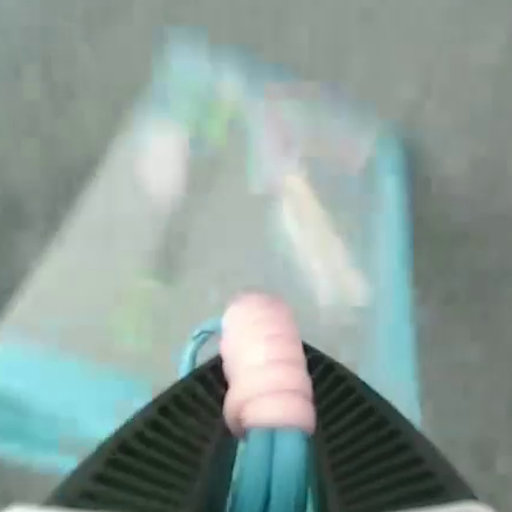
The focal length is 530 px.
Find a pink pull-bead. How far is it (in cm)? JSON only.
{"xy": [269, 396], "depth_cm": 10.5}
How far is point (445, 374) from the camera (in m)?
0.305
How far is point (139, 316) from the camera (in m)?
0.293
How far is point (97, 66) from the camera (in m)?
0.298
